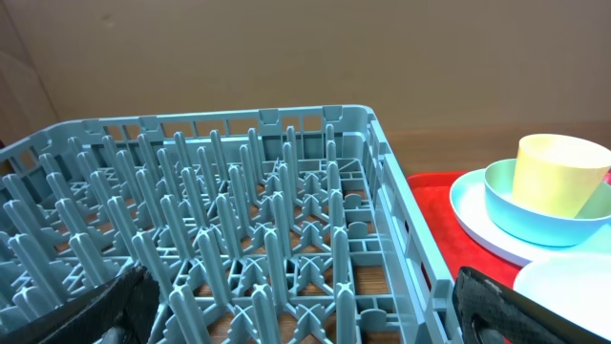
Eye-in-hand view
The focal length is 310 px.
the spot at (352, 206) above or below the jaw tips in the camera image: Above.
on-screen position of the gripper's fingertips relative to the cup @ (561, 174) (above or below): Below.
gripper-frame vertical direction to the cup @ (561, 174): Down.
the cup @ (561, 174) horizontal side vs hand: Right.
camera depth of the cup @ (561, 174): 29.2 centimetres.
